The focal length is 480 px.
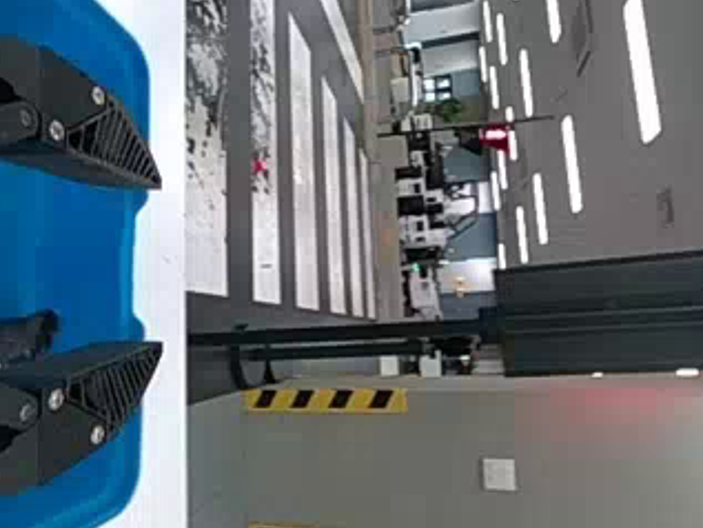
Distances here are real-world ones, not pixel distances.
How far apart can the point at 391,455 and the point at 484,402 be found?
0.48 m

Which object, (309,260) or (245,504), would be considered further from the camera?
(309,260)

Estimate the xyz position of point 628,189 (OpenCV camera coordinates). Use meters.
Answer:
(2.521, -0.681, 4.558)

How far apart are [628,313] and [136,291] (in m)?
1.36

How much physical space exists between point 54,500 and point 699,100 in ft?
13.49

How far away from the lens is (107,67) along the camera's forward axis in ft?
1.08

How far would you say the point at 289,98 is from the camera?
3.47 meters

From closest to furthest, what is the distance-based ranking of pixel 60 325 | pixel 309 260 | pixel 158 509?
pixel 60 325, pixel 158 509, pixel 309 260

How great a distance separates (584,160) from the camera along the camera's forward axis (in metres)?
5.64

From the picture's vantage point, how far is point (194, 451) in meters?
1.86

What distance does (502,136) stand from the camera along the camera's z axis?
269.26 inches

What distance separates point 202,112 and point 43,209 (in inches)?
78.75

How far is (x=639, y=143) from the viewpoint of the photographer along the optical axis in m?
4.25

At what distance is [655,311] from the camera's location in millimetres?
1365

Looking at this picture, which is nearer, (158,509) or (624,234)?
(158,509)

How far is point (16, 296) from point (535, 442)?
2.15 meters

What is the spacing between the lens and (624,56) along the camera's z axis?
4.42m

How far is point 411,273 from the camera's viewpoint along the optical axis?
9548 mm

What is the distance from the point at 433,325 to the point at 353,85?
5257 mm

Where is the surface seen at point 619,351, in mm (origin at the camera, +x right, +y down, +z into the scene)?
(783, 257, 1463)

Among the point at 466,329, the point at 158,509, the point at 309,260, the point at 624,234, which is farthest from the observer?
the point at 624,234

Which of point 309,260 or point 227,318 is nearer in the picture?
point 227,318

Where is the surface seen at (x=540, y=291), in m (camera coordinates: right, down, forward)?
(0.566, 0.084, 1.495)
